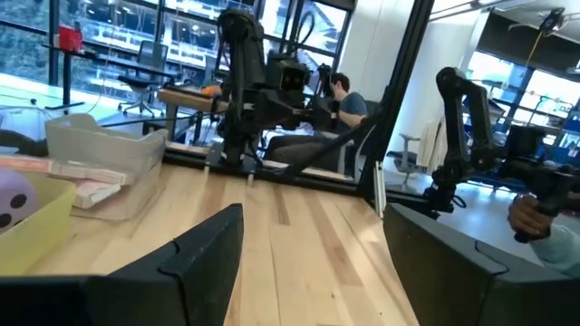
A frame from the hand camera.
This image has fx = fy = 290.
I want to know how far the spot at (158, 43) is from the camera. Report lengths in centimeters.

380.7 centimeters

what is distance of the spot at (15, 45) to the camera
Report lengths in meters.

3.821 meters

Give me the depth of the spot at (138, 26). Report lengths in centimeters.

378.1 centimeters

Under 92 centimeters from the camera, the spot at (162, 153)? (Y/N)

Y

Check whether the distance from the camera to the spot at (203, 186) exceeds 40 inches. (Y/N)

N

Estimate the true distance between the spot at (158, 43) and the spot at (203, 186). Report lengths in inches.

154.1 inches

